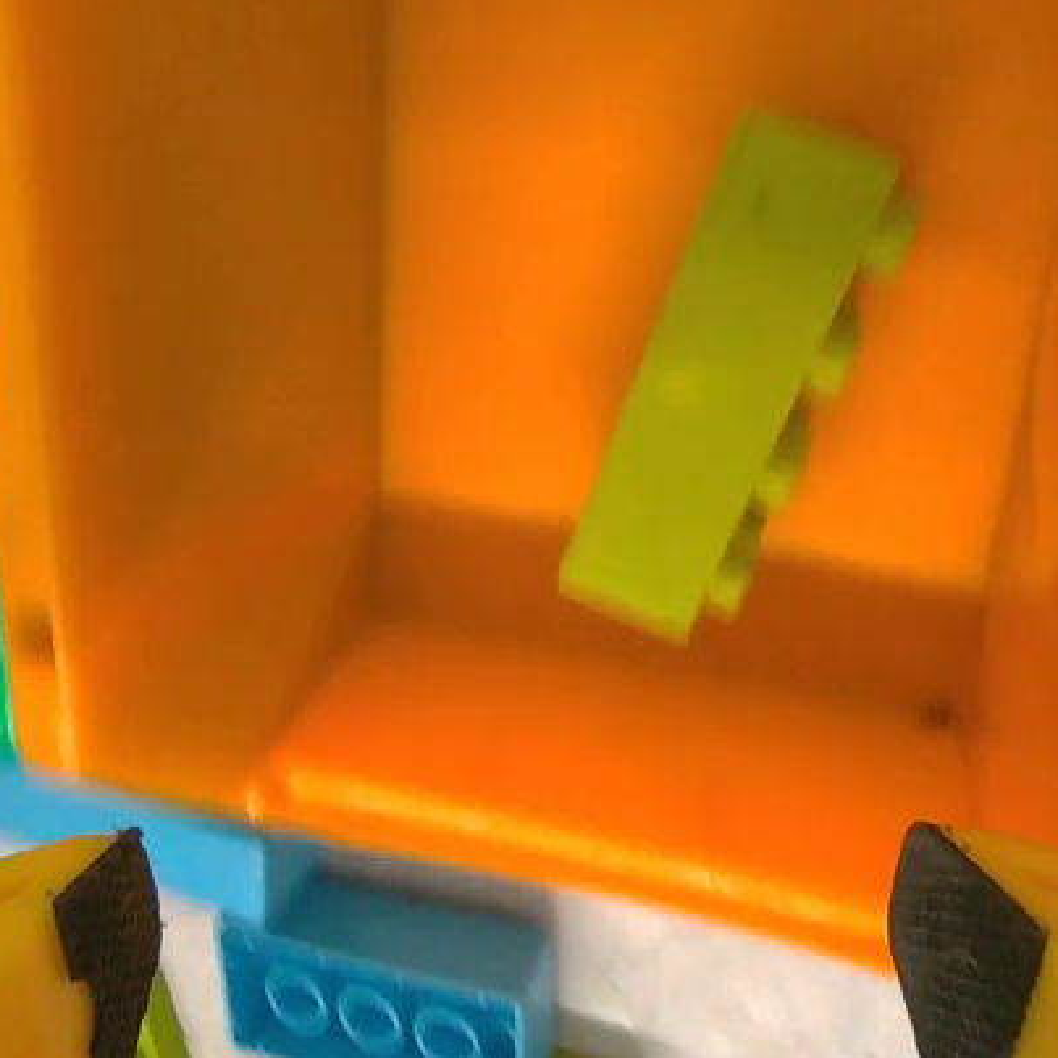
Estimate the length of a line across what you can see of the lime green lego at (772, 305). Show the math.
True span ~ 6.5 cm
Edge pixels: (643, 625), (842, 133)
Apparent span = sqrt((842 - 643)**2 + (625 - 133)**2) = 531 px
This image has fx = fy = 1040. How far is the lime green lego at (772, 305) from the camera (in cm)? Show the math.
Distance = focal length * true span / apparent span = 1040 * 6.5 / 531 = 12.7 cm
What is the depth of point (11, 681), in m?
0.12
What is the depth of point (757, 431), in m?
0.13
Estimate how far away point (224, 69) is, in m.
0.12
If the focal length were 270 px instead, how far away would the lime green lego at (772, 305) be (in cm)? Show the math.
Distance = focal length * true span / apparent span = 270 * 6.5 / 531 = 3.3 cm
